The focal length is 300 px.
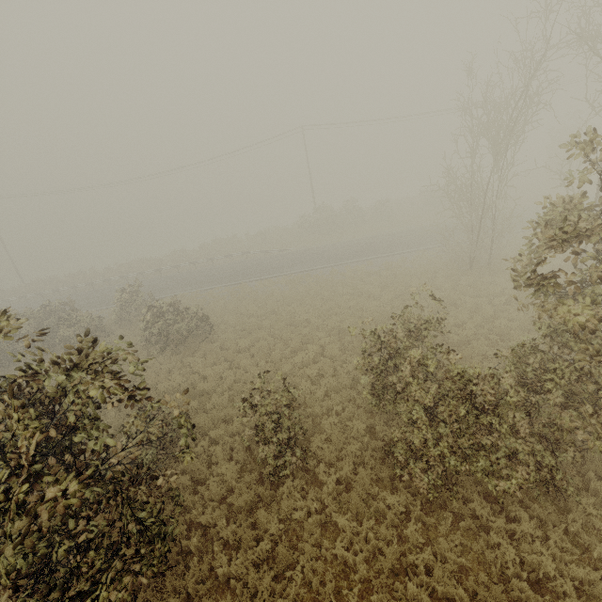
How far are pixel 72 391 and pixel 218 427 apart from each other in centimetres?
764

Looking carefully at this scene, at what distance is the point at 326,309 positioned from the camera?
59.3 ft

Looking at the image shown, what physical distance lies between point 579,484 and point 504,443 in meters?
2.59

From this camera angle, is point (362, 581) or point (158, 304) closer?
point (362, 581)

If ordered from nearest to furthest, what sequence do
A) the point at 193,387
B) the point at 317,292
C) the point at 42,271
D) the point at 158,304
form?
1. the point at 193,387
2. the point at 158,304
3. the point at 317,292
4. the point at 42,271

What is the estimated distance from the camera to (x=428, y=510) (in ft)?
24.8

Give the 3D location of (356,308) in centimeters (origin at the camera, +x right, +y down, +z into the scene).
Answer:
(323, 41, 1767)

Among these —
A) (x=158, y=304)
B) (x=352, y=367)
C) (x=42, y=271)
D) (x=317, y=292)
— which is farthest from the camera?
(x=42, y=271)

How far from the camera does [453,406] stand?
6344 millimetres

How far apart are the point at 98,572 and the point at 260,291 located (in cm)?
1935

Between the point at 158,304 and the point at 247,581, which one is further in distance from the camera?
the point at 158,304

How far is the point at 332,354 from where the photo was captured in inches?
546

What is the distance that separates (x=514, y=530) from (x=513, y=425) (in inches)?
87.9

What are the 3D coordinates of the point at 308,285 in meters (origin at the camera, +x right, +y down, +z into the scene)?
(0.52, -1.15, 22.22)

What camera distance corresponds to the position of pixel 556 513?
699 centimetres

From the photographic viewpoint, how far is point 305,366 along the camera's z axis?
1377 cm

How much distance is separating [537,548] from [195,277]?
96.4 feet

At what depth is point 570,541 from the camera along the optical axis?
648cm

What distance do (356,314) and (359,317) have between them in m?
0.25

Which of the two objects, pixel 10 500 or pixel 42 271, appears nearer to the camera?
pixel 10 500

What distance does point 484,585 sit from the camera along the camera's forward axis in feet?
20.1
